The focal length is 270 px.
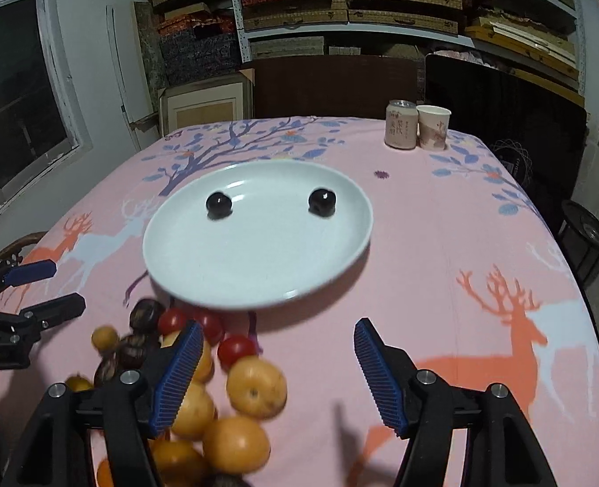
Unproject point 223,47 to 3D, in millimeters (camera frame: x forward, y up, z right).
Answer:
(1232, 1141, -413)

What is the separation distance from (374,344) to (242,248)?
8.65 inches

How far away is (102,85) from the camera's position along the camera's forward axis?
1015 mm

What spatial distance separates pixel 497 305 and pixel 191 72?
1832 mm

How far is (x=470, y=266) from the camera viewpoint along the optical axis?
25.3 centimetres

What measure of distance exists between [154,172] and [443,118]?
581mm

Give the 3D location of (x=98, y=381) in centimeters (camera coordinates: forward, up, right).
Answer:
(15.9, -11.5, -16.6)

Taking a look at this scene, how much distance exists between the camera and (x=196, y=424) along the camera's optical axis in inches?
5.38

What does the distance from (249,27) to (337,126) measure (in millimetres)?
1048

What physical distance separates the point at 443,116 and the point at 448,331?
41.4 cm

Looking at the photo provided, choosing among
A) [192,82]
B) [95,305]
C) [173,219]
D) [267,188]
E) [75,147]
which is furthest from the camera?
[192,82]

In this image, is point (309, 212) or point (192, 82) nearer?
point (309, 212)

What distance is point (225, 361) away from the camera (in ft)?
0.597

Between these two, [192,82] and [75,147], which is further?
[192,82]

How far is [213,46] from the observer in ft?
4.050

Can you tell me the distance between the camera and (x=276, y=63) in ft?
3.860

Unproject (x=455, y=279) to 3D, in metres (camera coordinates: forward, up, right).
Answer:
(0.244, -0.035, 0.160)

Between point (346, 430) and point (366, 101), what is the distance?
1.353 meters

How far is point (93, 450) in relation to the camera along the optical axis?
12.3 cm

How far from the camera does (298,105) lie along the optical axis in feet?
4.189

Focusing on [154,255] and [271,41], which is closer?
[154,255]

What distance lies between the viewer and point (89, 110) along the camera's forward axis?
1005mm

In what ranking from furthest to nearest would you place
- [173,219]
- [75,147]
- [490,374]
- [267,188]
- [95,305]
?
[75,147]
[267,188]
[173,219]
[95,305]
[490,374]
